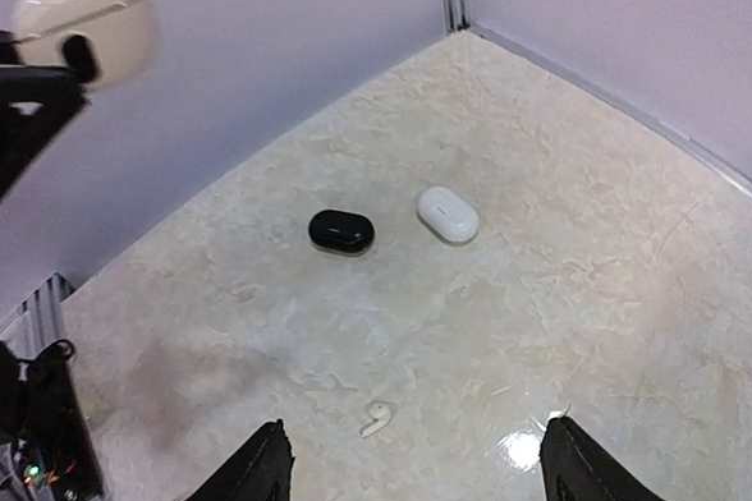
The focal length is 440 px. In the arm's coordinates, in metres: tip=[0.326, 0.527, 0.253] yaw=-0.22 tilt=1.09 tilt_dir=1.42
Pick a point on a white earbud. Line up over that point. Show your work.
White earbud: at (379, 410)
Going straight down, the gripper lands at: (462, 485)
Offset right in the image ≈ -0.062 m
Offset up in the image ≈ 0.061 m
Image right, in the arm's axes = (cos(yaw), sin(yaw)) = (cos(-0.22), sin(-0.22)) = (0.976, -0.218)
Image up, in the arm's axes = (-sin(yaw), cos(yaw)) = (0.218, 0.976)
Move = offset right × image right + offset up × image up = -0.062 × (0.976, -0.218) + 0.061 × (0.218, 0.976) = (-0.047, 0.073) m
New position = tip + move = (0.326, 0.527) + (-0.047, 0.073) = (0.279, 0.600) m
Length of the move = √((-0.047)² + 0.073²) = 0.087 m
Lined up before moving (within 0.02 m)? 0.087 ≥ 0.02, so no
